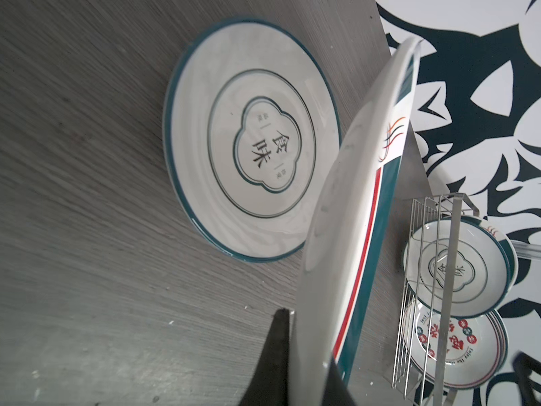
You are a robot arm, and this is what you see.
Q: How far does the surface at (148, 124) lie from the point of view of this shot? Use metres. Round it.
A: 0.16 m
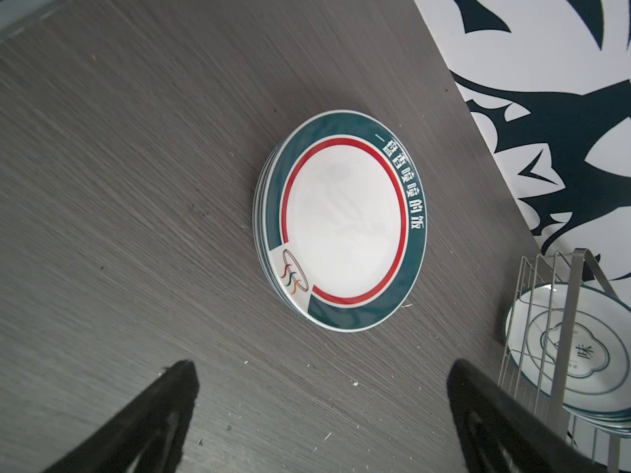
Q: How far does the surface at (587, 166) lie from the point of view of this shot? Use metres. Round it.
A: 0.45 m
